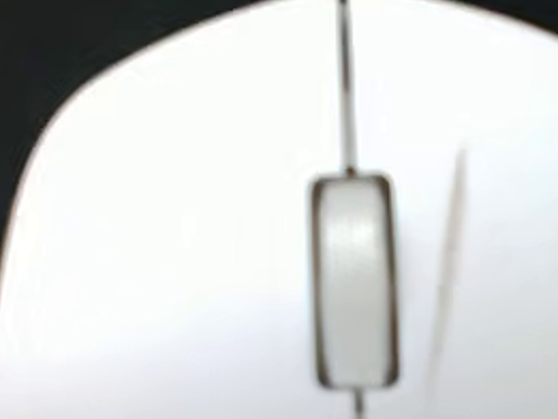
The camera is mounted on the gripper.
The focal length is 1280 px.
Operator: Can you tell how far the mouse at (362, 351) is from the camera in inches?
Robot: 3.7
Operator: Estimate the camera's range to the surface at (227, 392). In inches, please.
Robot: 3.7
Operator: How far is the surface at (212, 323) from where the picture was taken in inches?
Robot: 3.8
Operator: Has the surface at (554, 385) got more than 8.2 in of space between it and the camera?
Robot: no
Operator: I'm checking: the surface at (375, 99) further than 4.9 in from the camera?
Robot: no
